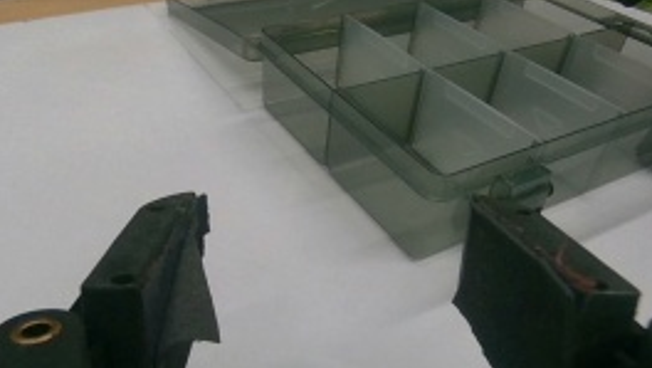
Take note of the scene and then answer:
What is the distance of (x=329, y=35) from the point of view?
1.308ft

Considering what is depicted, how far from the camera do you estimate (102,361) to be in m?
0.068

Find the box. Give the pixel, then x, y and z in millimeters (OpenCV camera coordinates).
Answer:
[497, 87], at (116, -65, 382)

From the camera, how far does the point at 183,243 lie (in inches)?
3.45

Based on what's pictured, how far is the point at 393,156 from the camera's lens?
27.0cm

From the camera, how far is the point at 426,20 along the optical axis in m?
0.427

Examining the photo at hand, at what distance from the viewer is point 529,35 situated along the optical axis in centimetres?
42.6

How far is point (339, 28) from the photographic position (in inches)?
15.86

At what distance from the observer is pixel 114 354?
2.69 inches
